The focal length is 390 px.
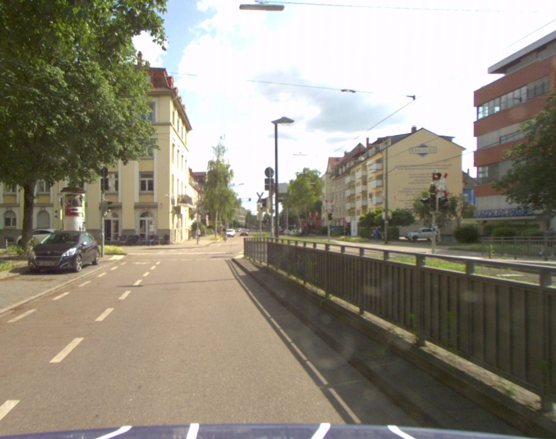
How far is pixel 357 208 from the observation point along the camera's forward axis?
85123 millimetres

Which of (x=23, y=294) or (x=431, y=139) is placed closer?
(x=23, y=294)

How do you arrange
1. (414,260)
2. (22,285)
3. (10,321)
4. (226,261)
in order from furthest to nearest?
(414,260) > (226,261) > (22,285) > (10,321)

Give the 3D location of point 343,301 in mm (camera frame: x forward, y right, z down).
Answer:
(6195, 909, 1258)

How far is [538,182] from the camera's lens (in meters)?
30.7

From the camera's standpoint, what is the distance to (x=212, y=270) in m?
14.2

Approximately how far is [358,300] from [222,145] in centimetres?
5710

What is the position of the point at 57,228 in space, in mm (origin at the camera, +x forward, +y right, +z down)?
(35428, -22542, 847)

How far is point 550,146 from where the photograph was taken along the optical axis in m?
33.1

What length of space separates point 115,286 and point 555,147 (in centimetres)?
3323

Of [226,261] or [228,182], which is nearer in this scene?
[226,261]

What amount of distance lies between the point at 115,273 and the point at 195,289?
484cm

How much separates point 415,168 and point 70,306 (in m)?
68.6

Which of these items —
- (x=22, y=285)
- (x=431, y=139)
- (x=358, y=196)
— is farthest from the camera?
(x=358, y=196)

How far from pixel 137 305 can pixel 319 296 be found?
3.84 meters

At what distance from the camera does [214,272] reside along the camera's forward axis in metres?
13.5

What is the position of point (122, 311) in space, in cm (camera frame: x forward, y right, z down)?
(725, -318, 186)

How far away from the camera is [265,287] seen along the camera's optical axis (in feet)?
32.2

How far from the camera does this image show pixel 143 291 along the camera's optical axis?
9.66 metres

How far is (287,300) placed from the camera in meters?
8.14

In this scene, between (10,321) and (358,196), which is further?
(358,196)

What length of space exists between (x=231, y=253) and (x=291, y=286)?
1511cm

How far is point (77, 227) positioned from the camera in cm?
2276
